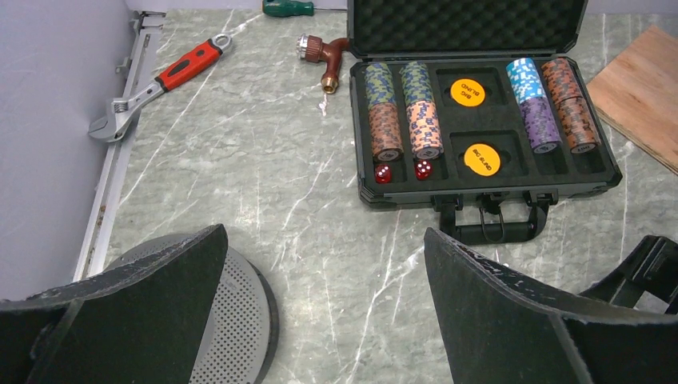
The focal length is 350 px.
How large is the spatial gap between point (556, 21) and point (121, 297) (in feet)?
2.06

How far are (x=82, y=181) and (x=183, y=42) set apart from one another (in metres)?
0.27

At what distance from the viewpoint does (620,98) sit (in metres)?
0.53

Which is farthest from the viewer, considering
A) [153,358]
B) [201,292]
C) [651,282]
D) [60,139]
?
[60,139]

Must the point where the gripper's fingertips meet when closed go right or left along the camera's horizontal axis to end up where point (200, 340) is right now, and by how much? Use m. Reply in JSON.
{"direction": "left", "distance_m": 0.043}

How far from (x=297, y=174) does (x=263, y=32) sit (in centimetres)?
27.3

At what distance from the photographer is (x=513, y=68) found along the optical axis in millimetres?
484

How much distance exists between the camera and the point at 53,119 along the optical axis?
436mm

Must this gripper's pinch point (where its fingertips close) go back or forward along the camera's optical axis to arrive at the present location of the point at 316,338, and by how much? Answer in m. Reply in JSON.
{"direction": "forward", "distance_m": 0.256}

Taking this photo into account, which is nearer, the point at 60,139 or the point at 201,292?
the point at 201,292

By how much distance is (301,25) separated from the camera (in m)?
0.59

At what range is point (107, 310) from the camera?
73 mm

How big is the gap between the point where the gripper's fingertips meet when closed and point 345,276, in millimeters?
297

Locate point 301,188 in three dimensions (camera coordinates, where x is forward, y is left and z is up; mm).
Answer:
(476, 50, 8)

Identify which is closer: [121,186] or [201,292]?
[201,292]

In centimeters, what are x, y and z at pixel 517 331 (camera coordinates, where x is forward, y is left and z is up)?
(7.2, -3.8, -2.9)

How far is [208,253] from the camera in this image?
0.420 feet

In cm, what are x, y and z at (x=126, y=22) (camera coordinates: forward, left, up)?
(59.4, 36.8, 30.0)

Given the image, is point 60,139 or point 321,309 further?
point 60,139

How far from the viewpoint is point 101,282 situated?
0.08 meters

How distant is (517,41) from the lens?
20.10 inches

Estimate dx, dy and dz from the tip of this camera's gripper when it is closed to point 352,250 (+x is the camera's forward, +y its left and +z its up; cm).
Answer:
(29.6, -2.5, -5.4)

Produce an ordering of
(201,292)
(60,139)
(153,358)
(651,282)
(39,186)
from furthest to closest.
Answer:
(60,139) > (39,186) > (651,282) > (201,292) > (153,358)

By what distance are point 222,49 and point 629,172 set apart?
640 millimetres

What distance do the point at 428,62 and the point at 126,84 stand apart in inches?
19.06

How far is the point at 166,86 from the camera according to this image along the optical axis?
0.52m

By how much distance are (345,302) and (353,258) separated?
0.05m
